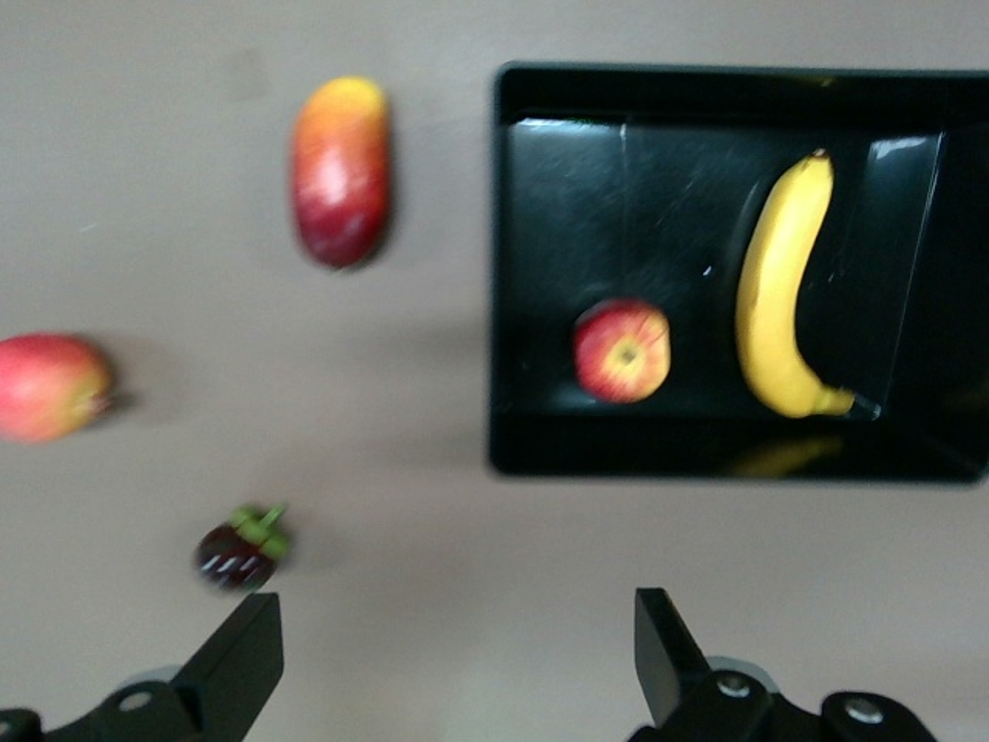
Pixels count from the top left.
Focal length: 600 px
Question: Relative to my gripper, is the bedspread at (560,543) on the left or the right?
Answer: I can't tell, because I don't see any bedspread.

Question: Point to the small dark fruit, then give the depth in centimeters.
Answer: (240,551), 45 cm

